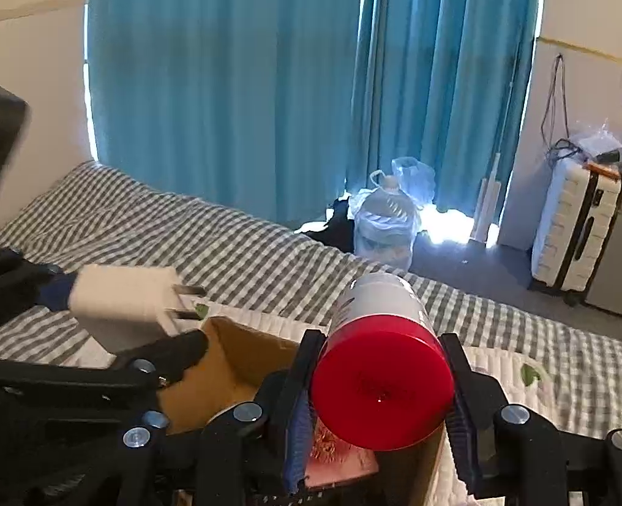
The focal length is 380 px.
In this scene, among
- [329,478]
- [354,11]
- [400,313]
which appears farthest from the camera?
[354,11]

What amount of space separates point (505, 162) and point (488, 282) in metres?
0.683

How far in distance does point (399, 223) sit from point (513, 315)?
3.669 feet

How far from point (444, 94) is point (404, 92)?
0.753ft

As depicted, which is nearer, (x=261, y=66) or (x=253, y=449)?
(x=253, y=449)

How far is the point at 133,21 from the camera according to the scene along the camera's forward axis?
34.51 inches

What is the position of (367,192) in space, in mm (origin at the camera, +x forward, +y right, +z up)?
(1674, 252, 271)

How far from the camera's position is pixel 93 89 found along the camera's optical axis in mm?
855

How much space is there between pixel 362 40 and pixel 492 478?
2190mm

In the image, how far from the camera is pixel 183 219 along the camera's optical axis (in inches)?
25.51

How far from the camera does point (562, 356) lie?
37.7cm

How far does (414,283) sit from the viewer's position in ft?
1.677

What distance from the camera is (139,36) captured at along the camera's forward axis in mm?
919

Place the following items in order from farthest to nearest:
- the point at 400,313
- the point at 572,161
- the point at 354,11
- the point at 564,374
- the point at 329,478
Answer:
the point at 354,11 > the point at 572,161 > the point at 564,374 > the point at 329,478 > the point at 400,313

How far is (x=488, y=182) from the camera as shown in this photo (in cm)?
188.6

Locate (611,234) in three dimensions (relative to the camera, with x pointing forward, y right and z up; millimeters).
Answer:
(1229, 1258, 71)

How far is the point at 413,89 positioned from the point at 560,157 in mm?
912

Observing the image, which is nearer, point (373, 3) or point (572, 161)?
point (572, 161)

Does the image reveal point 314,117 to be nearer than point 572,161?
No

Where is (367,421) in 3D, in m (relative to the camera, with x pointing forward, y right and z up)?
(0.092, 0.014, -0.045)

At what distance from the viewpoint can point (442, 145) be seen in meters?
1.976

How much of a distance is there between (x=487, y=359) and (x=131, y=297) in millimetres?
377

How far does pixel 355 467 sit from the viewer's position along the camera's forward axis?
0.956 ft
